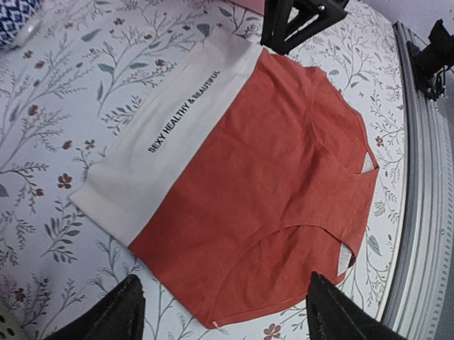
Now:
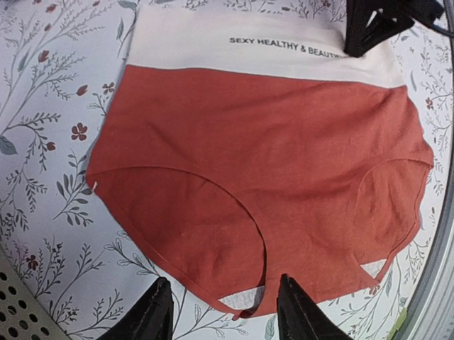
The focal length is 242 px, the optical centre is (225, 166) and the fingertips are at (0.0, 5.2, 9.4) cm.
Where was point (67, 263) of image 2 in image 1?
[52, 295]
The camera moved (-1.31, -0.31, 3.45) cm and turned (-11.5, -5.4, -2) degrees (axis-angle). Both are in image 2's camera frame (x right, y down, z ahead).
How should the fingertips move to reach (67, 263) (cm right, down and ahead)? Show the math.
Same point in image 1: (52, 295)
Lens distortion: too large to triangulate
Estimated depth ≈ 16.3 cm
Right of the camera ≈ -13.3 cm
Down from the camera ≈ 8.1 cm
From the fingertips = (right, down, depth) − fingertips = (-13.3, 8.1, 16.3) − (0.0, 5.2, 9.4) = (-13.3, 2.9, 6.9) cm
Between the fingers? no
